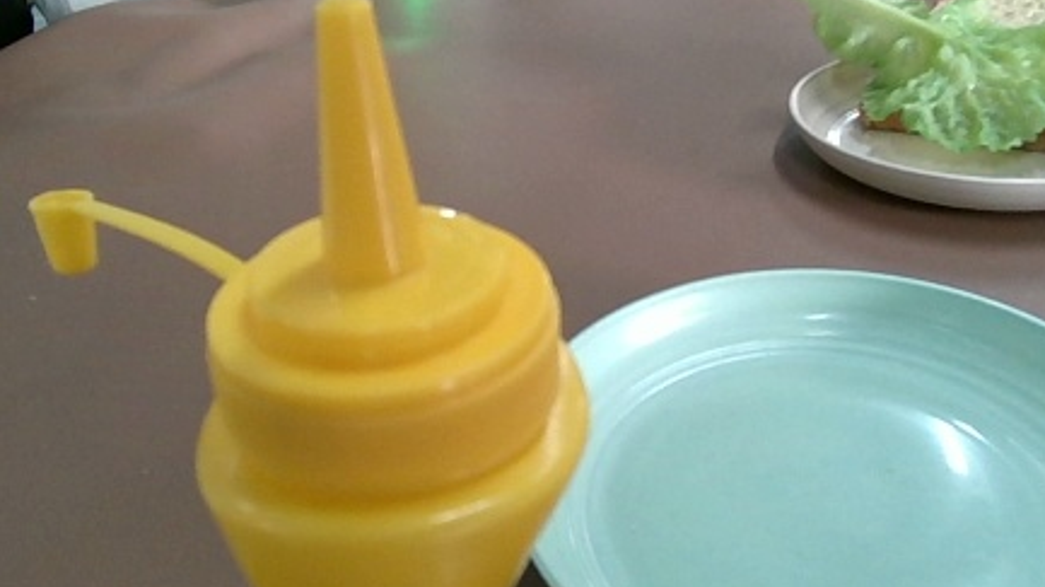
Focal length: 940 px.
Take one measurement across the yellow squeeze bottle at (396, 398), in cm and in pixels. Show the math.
Actual size: about 4.0 cm
Opposite edges: (207, 502), (559, 310)
Size in pixels = sqrt((559 - 207)^2 + (502 - 310)^2) = 401 px
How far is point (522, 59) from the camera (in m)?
0.71
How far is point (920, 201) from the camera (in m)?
0.45
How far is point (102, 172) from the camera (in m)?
0.60
